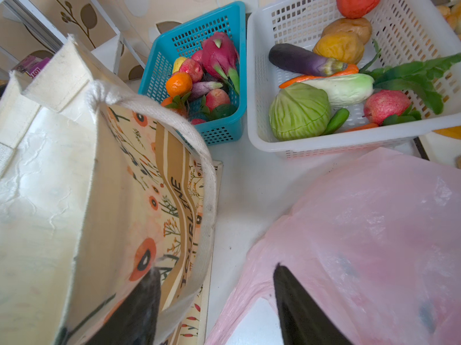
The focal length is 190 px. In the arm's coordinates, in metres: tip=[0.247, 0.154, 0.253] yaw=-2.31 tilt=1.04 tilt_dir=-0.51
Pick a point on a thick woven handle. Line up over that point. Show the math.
Thick woven handle: at (104, 92)
Going straight down, the gripper lands at: (273, 285)
Offset right in the image ~ -0.065 m
Offset up in the image ~ 0.104 m
Image right, in the arm's axes = (cos(yaw), sin(yaw)) = (cos(-2.31), sin(-2.31)) = (-0.674, -0.739)
Image up, in the arm's axes = (-sin(yaw), cos(yaw)) = (0.739, -0.674)
Move = offset right * image right + offset up * image up = -0.065 * (-0.674, -0.739) + 0.104 * (0.739, -0.674) = (0.121, -0.022) m
Target = tip + move = (0.247, 0.154) + (0.121, -0.022) = (0.368, 0.132) m
Distance to move = sqrt(0.121**2 + (-0.022)**2) = 0.123 m
Lined up to begin with (within 0.02 m)? 0.123 >= 0.02, so no
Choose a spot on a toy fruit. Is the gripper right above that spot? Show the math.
Toy fruit: at (179, 83)
Going straight down, the gripper lands at: (273, 285)
Offset right in the image ~ -0.138 m
Offset up in the image ~ 0.364 m
Image right, in the arm's axes = (cos(yaw), sin(yaw)) = (cos(-2.31), sin(-2.31)) = (-0.674, -0.739)
Image up, in the arm's axes = (-sin(yaw), cos(yaw)) = (0.739, -0.674)
Move = offset right * image right + offset up * image up = -0.138 * (-0.674, -0.739) + 0.364 * (0.739, -0.674) = (0.362, -0.143) m
Target = tip + move = (0.247, 0.154) + (0.362, -0.143) = (0.609, 0.011) m
Distance to move = sqrt(0.362**2 + (-0.143)**2) = 0.389 m
Lined up (within 0.02 m)? 0.389 >= 0.02, so no
